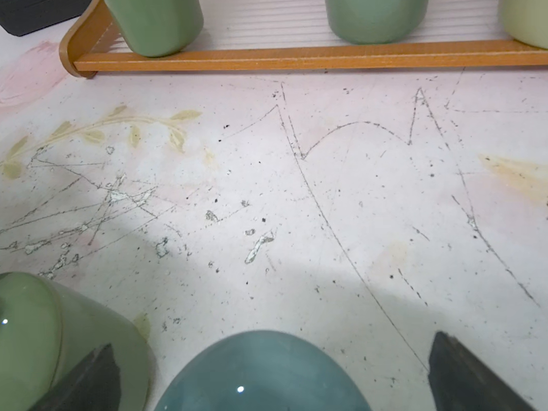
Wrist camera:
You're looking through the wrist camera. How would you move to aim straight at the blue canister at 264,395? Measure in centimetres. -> Left: 0.3 centimeters / down: 1.1 centimeters.
